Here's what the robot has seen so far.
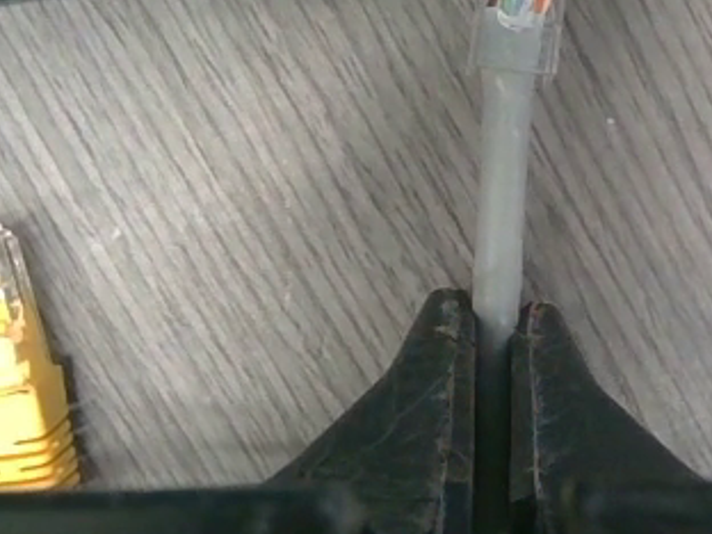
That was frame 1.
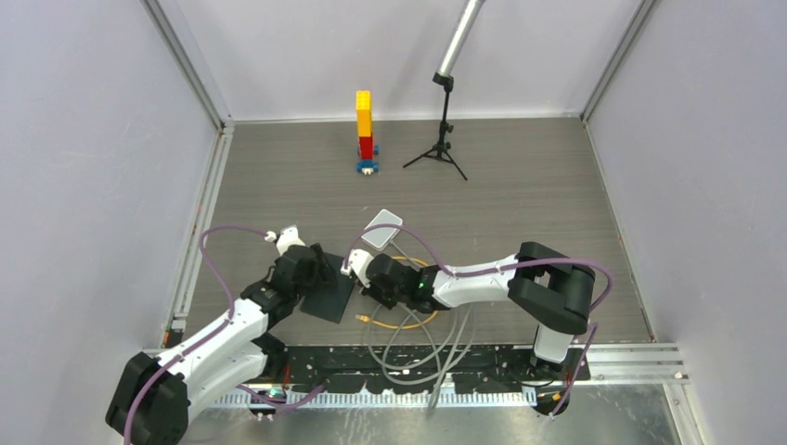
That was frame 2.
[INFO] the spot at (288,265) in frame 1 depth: 15.3 cm
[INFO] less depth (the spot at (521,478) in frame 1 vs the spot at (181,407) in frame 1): The spot at (521,478) in frame 1
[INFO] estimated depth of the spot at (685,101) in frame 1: 14.3 cm
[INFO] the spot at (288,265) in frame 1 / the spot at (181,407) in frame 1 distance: 2.7 cm
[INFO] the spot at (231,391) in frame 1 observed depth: 15.7 cm
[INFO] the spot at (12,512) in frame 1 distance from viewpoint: 3.7 cm
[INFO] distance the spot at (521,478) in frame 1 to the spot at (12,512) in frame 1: 5.2 cm
